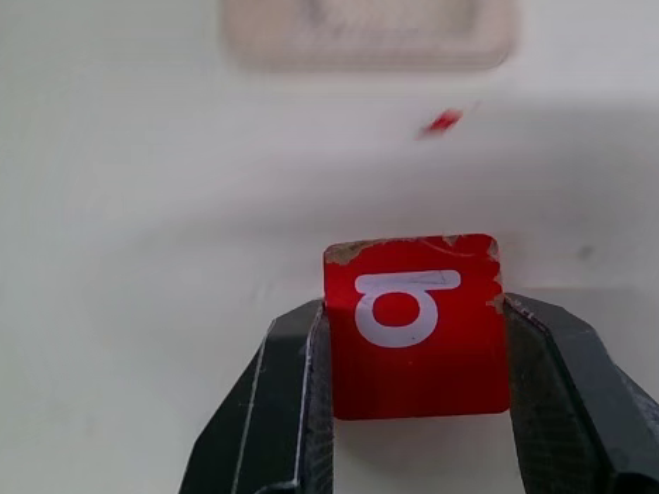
camera-to-point (410,120) distance	11.9 centimetres.
Euclidean distance point (582,285) to point (200,306)	7.7 centimetres.
depth to point (638,311)	10.8 centimetres.
point (410,120) to point (314,52) dist	2.4 centimetres.
3D distance between point (171,337) and point (638,311)	9.3 centimetres.
measured depth of point (200,306)	10.8 centimetres.
point (365,83) depth value	12.0 centimetres.
distance camera to point (314,52)	11.8 centimetres.
